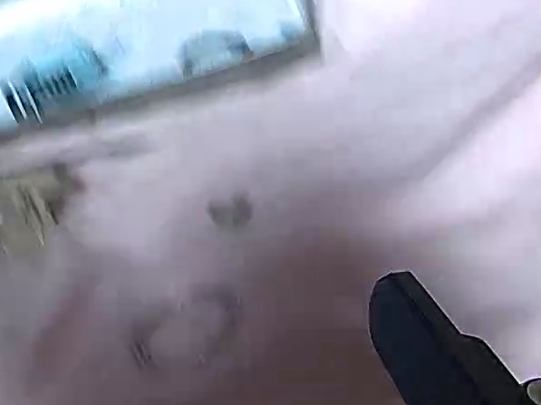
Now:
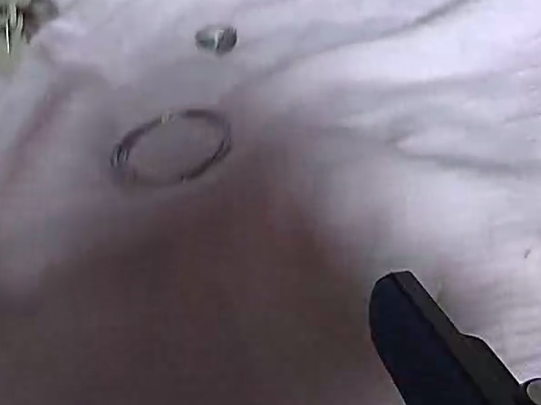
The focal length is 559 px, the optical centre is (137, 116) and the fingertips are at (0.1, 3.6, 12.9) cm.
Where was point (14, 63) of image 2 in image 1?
[46, 251]
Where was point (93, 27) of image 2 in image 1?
[117, 207]
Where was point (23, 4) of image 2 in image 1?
[50, 195]
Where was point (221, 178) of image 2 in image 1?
[232, 358]
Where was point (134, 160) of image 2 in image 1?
[153, 350]
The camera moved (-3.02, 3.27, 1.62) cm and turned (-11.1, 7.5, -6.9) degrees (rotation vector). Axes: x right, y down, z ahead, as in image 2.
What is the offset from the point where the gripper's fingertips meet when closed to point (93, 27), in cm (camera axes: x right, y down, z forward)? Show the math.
Match in image 1: (117, 207)
Lens distortion: small
With the camera's turn undone = (117, 207) rotated by (11.1, -7.5, 6.9) degrees = (39, 91)
Parallax in y = 91 - 27 = 64 px
Pixels from centre = 91 - 116 = -25 px
Depth = (focal length * move down - pixels from centre * move ahead) / parallax = (559 * 3.27 - (-25) * 1.62) / 64 = (1827.93 - (-40.5)) / 64 = 1868.43 / 64 = 29.2 cm
Right of the camera = (x - centre x) * depth / focal length = (93 - 137) * 29.2 / 559 = -2.3 cm
Down from the camera = (y - centre y) * depth / focal length = (27 - 116) * 29.2 / 559 = -4.6 cm
From the fingertips = (right, down, depth) - fingertips = (-2.3, -4.6, 29.2) - (0.1, 3.6, 12.9) = (-2.4, -8.2, 16.3) cm
Would closing now pinch that exact spot? no
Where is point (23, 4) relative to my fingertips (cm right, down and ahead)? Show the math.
Match in image 1: (50, 195)
Lens distortion: small
With the camera's turn undone = (50, 195) rotated by (11.1, -7.5, 6.9) degrees = (-29, 71)
Parallax in y = 71 - 4 = 67 px
Pixels from centre = 71 - 116 = -45 px
Depth = (focal length * move down - pixels from centre * move ahead) / parallax = (559 * 3.27 - (-45) * 1.62) / 67 = (1827.93 - (-72.9)) / 67 = 1900.83 / 67 = 28.4 cm
Right of the camera: about -6.0 cm
Down from the camera: about -5.9 cm
From the fingertips = (right, down, depth) - fingertips = (-6.0, -5.9, 28.4) - (0.1, 3.6, 12.9) = (-6.1, -9.5, 15.5) cm
Would closing now pinch that exact spot? no
